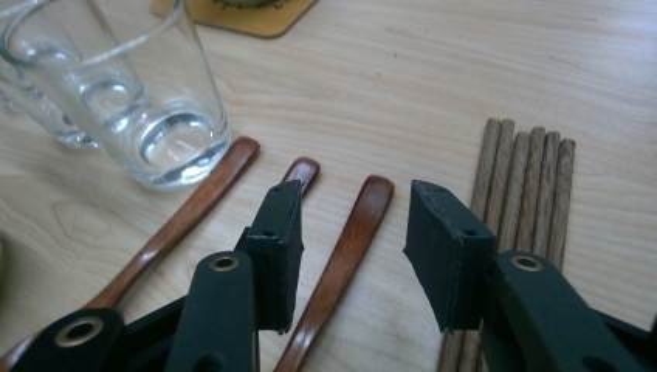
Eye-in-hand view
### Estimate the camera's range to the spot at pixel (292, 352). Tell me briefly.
Depth: 13.3 cm.

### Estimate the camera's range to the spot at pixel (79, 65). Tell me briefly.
Depth: 11.9 cm.

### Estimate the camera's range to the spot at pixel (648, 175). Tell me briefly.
Depth: 16.9 cm.

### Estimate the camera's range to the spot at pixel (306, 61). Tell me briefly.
Depth: 24.8 cm.

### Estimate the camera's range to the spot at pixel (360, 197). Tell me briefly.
Depth: 17.0 cm.

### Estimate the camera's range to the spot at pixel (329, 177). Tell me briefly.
Depth: 18.5 cm.

